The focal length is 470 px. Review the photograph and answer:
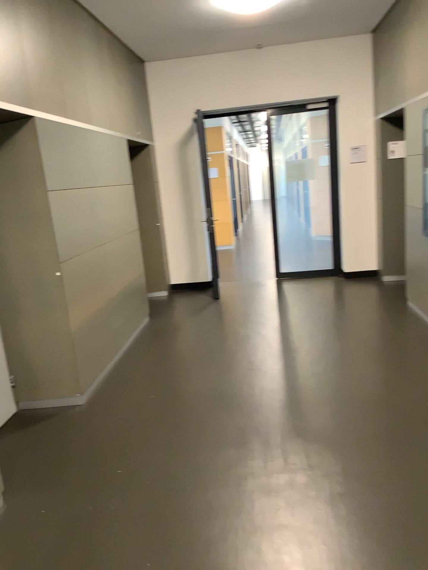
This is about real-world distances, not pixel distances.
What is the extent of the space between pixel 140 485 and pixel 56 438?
86cm

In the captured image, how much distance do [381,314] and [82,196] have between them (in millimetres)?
3214

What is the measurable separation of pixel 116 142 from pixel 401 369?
3437 millimetres

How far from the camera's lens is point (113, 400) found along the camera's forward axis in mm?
3574

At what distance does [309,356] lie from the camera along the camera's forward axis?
404 centimetres

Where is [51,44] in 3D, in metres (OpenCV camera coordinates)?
(-1.19, -1.73, 3.51)

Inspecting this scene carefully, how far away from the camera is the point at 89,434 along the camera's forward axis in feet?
10.2

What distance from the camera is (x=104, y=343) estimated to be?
13.9ft

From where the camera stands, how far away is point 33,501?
2.49 m

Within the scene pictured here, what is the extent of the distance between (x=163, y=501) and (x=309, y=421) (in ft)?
3.56

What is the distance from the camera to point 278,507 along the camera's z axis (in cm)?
227

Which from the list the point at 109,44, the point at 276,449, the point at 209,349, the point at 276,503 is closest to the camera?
the point at 276,503

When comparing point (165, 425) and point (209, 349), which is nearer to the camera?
point (165, 425)

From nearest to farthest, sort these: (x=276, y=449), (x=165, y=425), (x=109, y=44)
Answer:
(x=276, y=449)
(x=165, y=425)
(x=109, y=44)

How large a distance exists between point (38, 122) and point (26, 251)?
0.88m

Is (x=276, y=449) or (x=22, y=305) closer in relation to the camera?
(x=276, y=449)

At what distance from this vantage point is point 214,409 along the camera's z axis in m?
3.27

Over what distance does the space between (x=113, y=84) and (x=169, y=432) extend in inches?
144

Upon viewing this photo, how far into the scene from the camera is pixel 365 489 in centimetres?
232

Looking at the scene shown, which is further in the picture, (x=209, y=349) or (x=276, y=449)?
(x=209, y=349)

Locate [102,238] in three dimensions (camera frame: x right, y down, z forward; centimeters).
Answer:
(-102, -37, 438)

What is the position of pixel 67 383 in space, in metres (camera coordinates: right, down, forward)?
(-1.10, 0.79, 3.58)

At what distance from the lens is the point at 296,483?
7.97ft
